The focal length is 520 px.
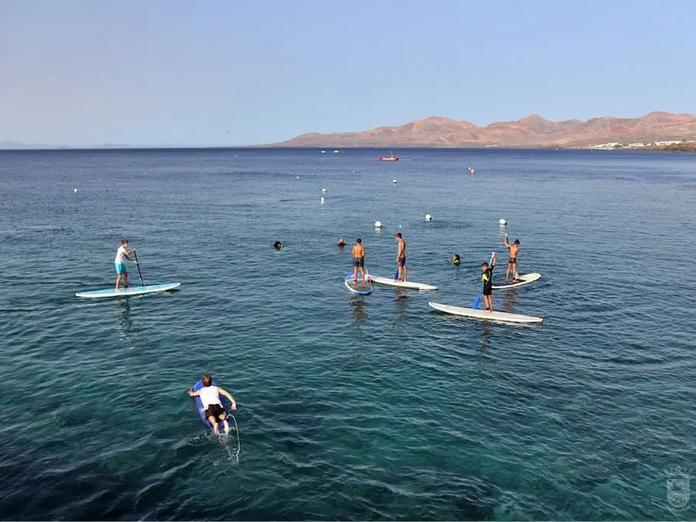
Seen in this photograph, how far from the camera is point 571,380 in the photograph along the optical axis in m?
21.0

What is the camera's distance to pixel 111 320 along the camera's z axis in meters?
27.6

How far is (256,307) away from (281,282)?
5531mm

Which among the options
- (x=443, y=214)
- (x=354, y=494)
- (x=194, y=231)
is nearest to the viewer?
(x=354, y=494)

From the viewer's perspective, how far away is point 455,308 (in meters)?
28.5

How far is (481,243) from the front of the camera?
48.3 metres

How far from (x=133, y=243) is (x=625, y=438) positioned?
141 ft

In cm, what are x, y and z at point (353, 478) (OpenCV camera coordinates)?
(16, 635, 1506)

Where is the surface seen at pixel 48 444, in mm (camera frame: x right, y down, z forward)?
(-9595, 5889, 16567)

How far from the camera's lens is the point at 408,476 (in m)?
15.1

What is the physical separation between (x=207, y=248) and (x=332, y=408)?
3000 cm

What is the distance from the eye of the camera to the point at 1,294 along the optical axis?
3175 cm

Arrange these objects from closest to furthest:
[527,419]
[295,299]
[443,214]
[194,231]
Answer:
[527,419] → [295,299] → [194,231] → [443,214]

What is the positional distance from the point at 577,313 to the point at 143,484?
23852mm

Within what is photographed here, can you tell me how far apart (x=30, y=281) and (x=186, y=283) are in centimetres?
1035

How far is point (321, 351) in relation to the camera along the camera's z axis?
23913 millimetres

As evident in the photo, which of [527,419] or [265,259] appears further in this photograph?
[265,259]

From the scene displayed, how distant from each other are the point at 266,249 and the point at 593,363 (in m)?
29.6

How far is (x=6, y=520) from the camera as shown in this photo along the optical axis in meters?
13.4

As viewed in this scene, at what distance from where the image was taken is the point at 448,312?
28704 millimetres

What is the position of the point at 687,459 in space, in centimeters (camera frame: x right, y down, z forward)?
(1057, 618, 1599)

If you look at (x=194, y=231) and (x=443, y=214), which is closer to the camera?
(x=194, y=231)

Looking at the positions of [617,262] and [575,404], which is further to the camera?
[617,262]
